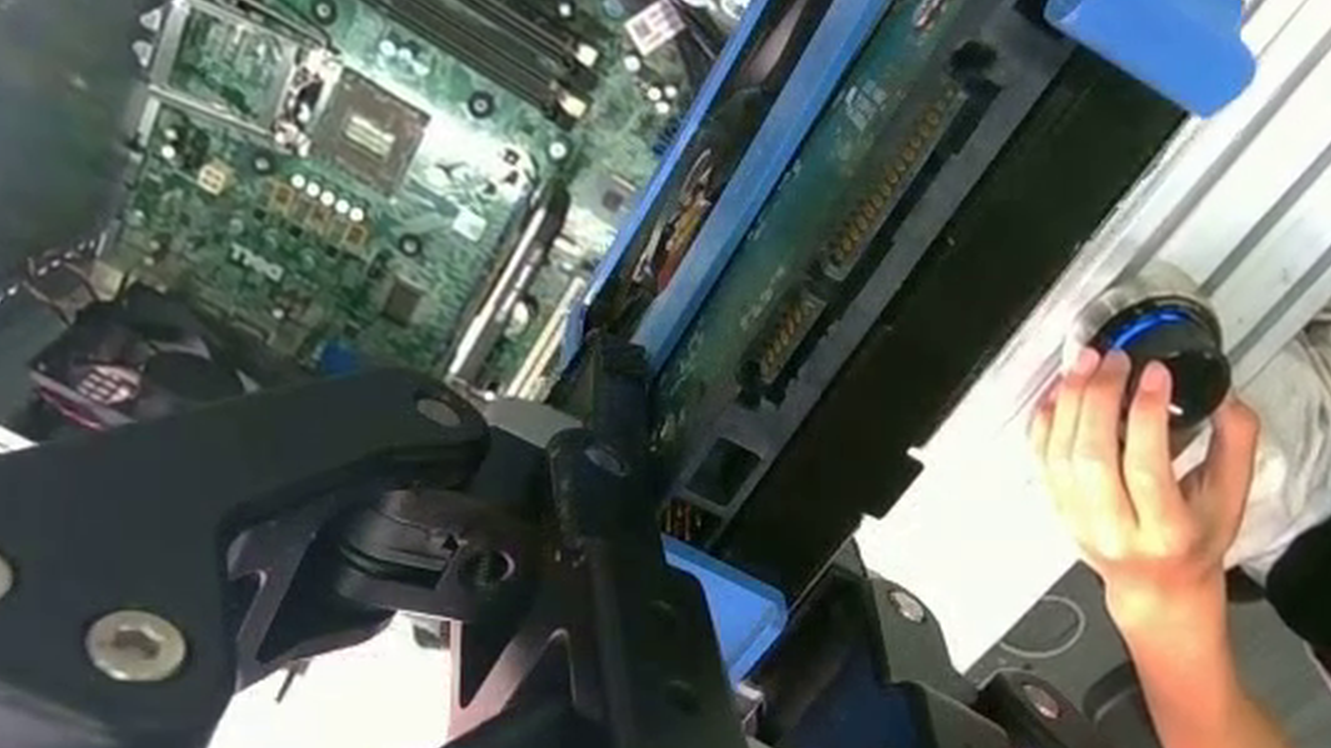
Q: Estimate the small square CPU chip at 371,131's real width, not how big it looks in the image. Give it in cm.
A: approximately 4.3 cm
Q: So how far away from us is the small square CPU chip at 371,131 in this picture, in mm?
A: approximately 441 mm
